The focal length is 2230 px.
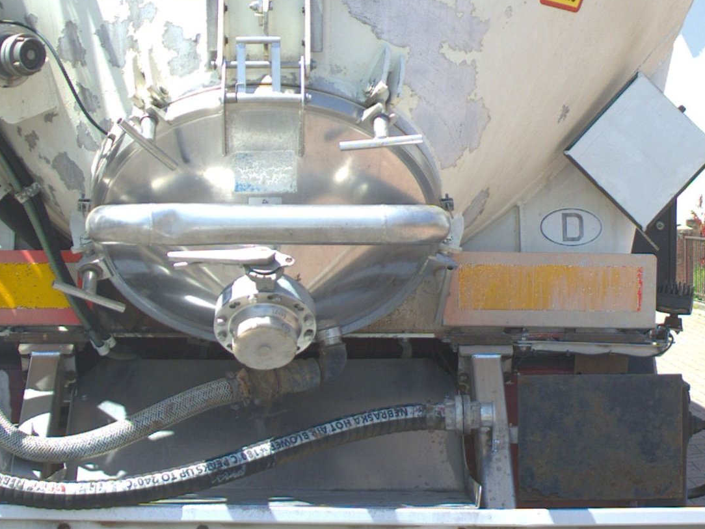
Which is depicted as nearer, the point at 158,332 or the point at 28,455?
the point at 28,455

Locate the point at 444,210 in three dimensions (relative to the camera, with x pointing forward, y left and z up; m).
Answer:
(5.33, -0.22, 0.13)

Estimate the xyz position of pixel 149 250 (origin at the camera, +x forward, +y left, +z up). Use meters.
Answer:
(5.53, 0.50, 0.03)

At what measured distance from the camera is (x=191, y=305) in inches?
217

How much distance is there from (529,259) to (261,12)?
1.17m

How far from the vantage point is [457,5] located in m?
5.28

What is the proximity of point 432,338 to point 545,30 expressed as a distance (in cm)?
94

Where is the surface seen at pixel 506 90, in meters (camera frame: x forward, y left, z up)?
(5.41, -0.37, 0.42)

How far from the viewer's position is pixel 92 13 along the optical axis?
5.28m

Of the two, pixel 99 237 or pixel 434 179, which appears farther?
pixel 434 179

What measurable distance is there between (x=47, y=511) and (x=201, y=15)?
1178mm

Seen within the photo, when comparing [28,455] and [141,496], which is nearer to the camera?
[28,455]

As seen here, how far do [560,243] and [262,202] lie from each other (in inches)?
44.0

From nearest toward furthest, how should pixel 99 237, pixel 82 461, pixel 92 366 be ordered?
pixel 99 237 < pixel 82 461 < pixel 92 366

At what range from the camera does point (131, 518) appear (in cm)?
511

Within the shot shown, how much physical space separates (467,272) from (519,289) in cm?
18

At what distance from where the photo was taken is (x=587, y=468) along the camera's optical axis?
5441 mm

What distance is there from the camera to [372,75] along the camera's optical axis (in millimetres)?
5158

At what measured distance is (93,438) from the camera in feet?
18.7

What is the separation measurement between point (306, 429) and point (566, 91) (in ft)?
3.58

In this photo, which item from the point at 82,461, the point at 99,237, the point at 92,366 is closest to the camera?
the point at 99,237

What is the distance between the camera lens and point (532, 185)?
5773 millimetres

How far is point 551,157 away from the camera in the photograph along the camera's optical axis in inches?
224
